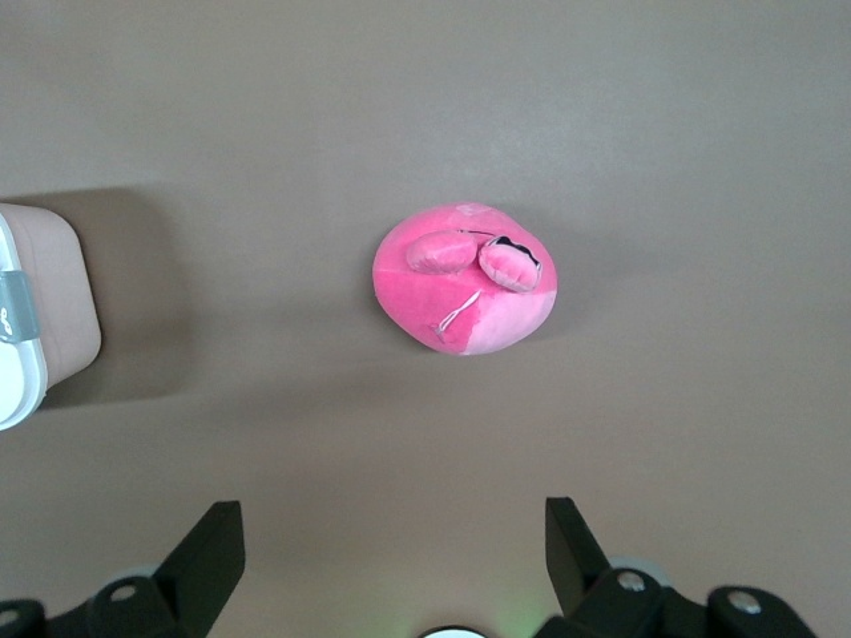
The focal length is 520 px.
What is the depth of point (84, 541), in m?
0.689
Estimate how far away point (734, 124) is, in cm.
56.4
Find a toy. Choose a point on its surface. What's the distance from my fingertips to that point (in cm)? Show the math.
Where the fingertips would meet: at (394, 508), depth ≈ 16.4 cm
Toy: at (464, 277), depth ≈ 45.6 cm
Ahead = object depth - fingertip depth = 45.6 - 16.4 = 29.2 cm
Right of the fingertips ≈ 4.3 cm
Down from the fingertips ≈ -9.9 cm
Straight-line distance = sqrt(ahead^2 + right^2 + down^2) = sqrt(29.2^2 + 4.3^2 + (-9.9)^2) = 31.1 cm
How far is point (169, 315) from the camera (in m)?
0.623
